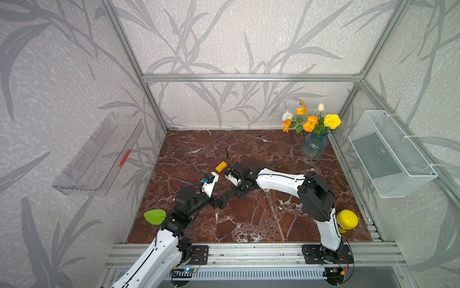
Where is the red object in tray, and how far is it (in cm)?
(123, 161), 67.4 cm
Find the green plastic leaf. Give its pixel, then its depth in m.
(151, 215), 0.850 m
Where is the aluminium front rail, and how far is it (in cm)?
(219, 255), 76.1 cm
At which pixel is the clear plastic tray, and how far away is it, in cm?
(108, 144), 76.0 cm
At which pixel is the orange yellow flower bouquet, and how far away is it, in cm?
(320, 124), 88.4 cm
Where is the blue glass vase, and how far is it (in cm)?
(314, 145), 99.0 cm
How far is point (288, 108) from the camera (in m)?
1.15
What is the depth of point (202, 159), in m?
1.08
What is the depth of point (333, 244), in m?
0.61
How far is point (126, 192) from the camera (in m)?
0.87
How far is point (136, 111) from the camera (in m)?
0.96
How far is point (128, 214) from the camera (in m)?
0.88
